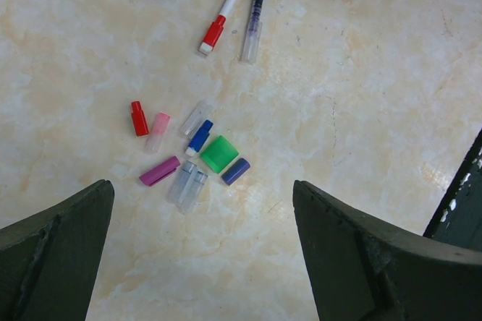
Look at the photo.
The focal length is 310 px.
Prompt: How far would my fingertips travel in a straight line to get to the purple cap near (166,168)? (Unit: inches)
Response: 6.4 inches

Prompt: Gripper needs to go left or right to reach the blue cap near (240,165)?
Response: Right

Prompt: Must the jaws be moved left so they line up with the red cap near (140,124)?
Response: Yep

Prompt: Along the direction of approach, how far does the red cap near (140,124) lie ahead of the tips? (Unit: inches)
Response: 5.2 inches

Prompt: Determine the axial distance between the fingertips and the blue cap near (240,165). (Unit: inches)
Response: 4.3 inches

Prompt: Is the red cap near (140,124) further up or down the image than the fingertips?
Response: Up

